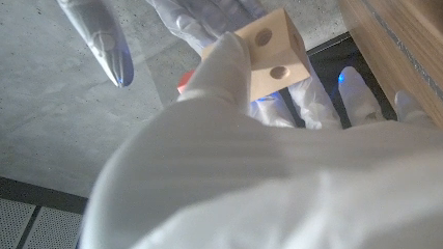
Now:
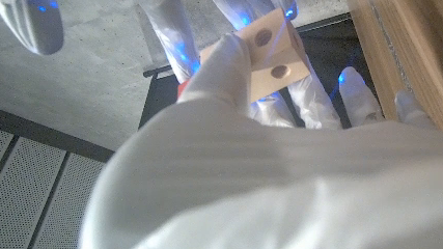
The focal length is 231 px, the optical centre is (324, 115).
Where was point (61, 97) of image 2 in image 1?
[80, 160]
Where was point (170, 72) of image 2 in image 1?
hidden
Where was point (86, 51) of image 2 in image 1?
[103, 111]
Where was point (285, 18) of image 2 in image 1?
moved
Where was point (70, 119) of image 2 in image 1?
[88, 182]
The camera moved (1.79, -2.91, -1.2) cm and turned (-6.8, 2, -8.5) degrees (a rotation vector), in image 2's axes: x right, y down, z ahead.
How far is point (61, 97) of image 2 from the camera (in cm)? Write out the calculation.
Same point in image 1: (80, 160)
Lens distortion: small
Without the rotation = (80, 160) rotated by (6.8, -2, 8.5) degrees = (62, 95)
Shift in y = 95 - 97 = -2 px, too small to triangulate
Depth ≈ 99.8 cm
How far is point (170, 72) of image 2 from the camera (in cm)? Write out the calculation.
Same point in image 1: hidden, so can't triangulate
Depth ≈ 93.8 cm
